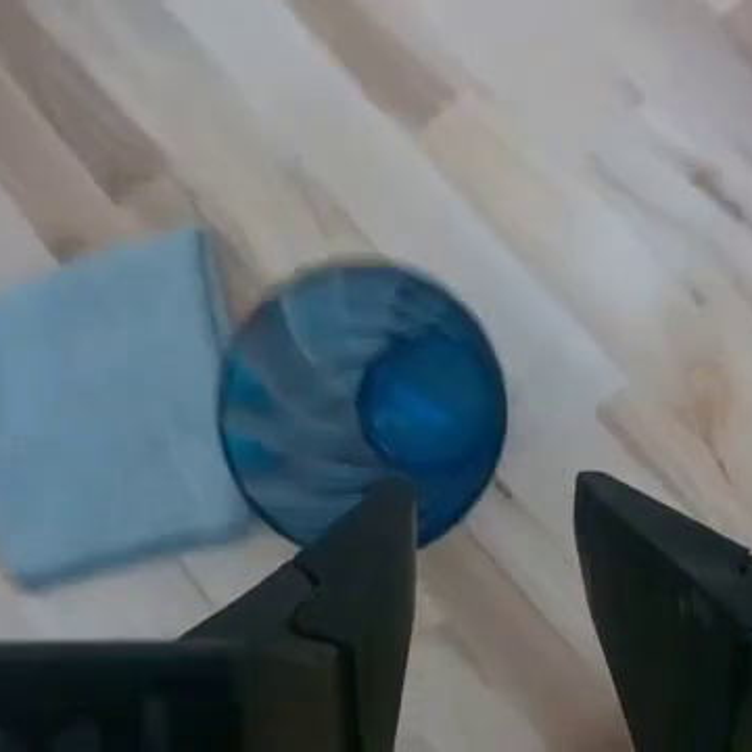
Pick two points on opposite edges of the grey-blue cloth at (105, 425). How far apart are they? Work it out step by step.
Physical size ≈ 14.8 cm
Opposite edges: (70, 267), (135, 558)
Apparent size = √((135 - 70)² + (558 - 267)²) = 298 px
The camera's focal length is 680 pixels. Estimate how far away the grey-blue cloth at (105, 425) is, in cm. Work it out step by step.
Depth = focal length × physical size / apparent size = 680 × 14.8 / 298 = 33.8 cm
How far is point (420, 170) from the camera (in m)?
0.316
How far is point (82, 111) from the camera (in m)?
0.353
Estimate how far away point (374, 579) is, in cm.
7.1
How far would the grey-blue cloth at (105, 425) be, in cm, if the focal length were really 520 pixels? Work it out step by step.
Depth = focal length × physical size / apparent size = 520 × 14.8 / 298 = 25.8 cm
